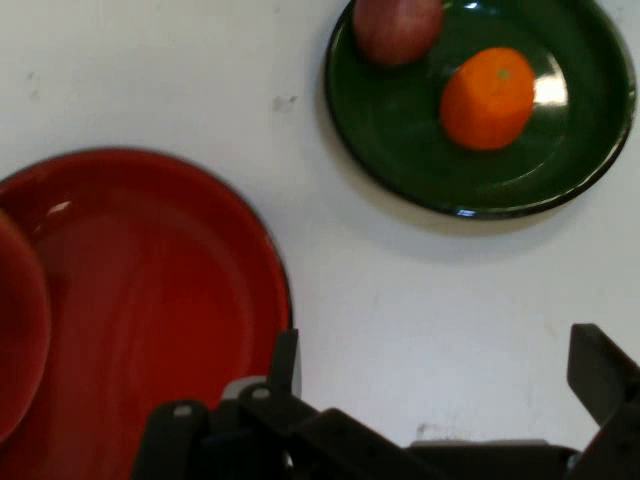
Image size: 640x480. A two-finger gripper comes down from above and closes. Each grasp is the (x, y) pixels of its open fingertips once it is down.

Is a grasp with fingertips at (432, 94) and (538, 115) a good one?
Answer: Yes

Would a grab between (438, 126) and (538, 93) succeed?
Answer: Yes

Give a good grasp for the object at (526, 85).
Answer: [[430, 85], [539, 128]]

